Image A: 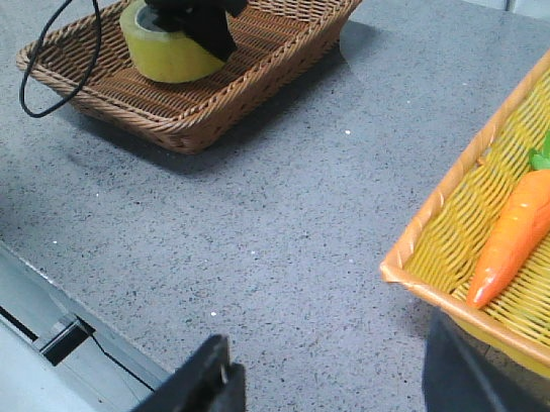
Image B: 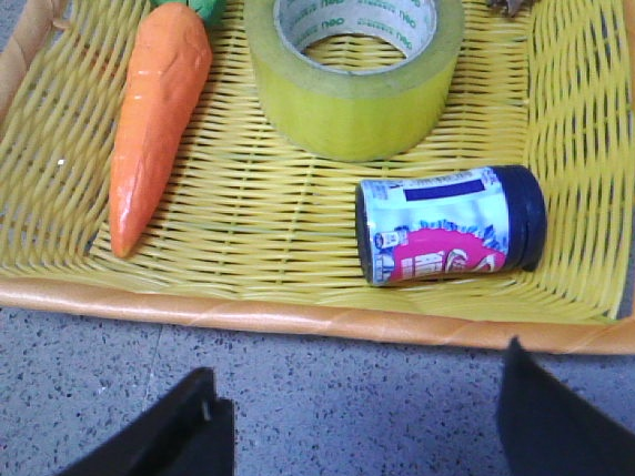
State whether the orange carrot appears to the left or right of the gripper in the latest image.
Left.
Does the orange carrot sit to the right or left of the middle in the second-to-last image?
Right.
